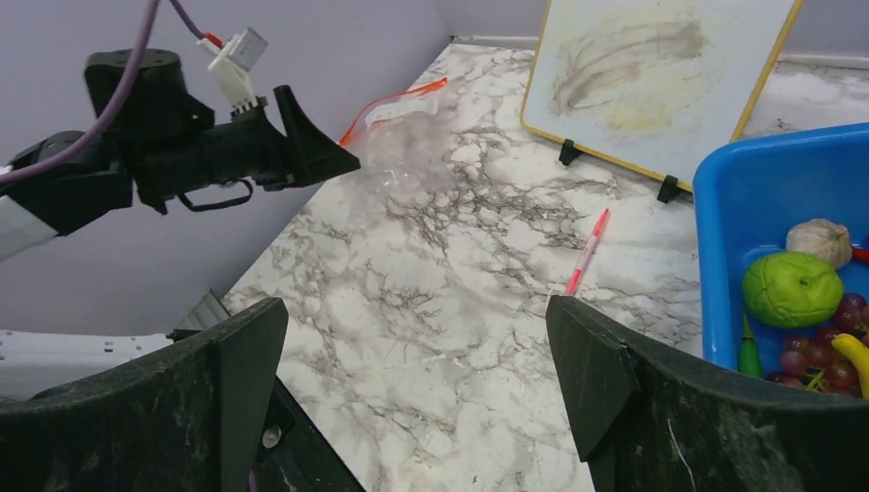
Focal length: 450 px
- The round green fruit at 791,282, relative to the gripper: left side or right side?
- Right
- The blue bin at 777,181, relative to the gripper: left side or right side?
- Right
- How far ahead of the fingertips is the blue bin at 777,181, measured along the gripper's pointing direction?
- 20.5 cm
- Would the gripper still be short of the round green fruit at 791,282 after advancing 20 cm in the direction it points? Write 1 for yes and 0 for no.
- 0
